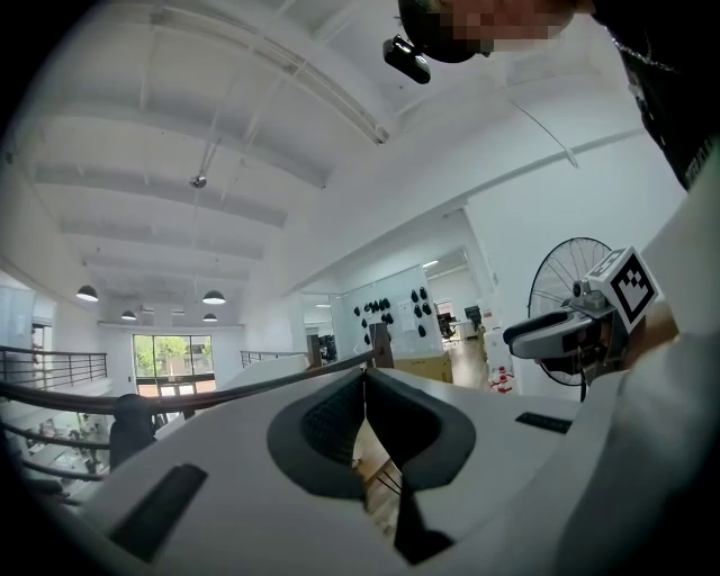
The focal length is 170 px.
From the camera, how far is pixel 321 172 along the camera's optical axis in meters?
2.446

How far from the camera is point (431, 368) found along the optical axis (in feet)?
8.884

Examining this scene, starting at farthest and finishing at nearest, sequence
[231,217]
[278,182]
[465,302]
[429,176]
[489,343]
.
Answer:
[465,302]
[231,217]
[278,182]
[489,343]
[429,176]

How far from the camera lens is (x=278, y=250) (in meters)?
3.500

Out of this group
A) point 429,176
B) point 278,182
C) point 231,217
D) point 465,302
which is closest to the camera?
point 429,176

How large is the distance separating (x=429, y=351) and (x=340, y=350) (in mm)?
2301

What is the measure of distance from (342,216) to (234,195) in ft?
7.090

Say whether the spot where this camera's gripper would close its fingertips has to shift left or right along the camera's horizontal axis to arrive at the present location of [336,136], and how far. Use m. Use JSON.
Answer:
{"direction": "left", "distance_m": 0.351}

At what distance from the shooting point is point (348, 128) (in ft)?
5.744

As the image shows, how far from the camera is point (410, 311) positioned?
3.563 meters

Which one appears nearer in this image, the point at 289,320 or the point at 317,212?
the point at 317,212

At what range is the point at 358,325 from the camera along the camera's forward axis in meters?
4.470

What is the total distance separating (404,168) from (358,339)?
3.959 meters

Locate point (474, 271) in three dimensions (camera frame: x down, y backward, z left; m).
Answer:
(-0.266, -2.805, -2.061)

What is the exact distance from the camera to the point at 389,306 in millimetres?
3897

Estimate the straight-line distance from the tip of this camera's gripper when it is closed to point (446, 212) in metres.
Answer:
1.745

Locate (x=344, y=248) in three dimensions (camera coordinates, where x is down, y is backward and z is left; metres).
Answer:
(-0.479, -2.098, 0.220)

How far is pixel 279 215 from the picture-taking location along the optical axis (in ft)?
10.871

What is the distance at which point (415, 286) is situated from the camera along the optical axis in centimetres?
353.5

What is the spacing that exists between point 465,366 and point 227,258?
6.350 m

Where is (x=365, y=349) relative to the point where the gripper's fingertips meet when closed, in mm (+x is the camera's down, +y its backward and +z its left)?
(1597, -4160, -63)

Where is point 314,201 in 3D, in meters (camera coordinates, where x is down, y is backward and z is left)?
(-1.445, -2.683, 0.820)

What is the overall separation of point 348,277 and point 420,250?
2.157 m

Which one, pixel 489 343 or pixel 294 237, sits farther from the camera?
pixel 294 237

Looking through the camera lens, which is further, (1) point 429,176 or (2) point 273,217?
(2) point 273,217

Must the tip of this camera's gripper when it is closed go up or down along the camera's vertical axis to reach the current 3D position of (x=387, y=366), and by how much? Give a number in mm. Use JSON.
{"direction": "down", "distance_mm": 794}

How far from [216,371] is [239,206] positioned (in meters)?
5.905
